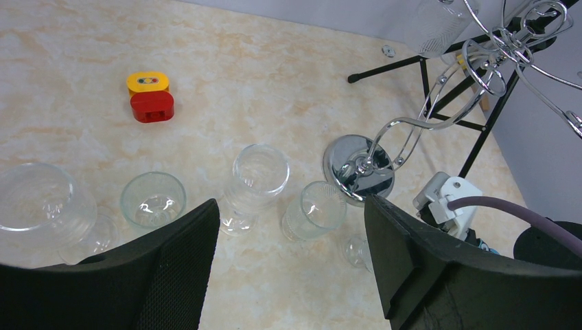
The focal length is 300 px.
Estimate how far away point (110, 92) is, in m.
0.483
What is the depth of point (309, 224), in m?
0.380
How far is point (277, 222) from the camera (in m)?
0.482
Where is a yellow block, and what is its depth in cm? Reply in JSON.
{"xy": [144, 82], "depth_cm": 47.6}
